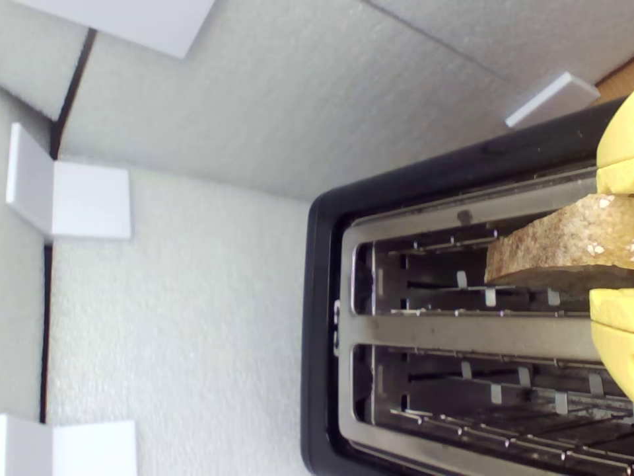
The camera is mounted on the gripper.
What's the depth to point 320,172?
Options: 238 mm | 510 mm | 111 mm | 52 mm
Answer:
510 mm
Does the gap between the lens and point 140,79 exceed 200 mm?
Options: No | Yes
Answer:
Yes
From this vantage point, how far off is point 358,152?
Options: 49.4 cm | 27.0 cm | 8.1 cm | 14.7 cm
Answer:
49.4 cm
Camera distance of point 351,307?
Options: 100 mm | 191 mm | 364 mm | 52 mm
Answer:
364 mm
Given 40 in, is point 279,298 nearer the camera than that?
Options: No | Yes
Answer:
Yes
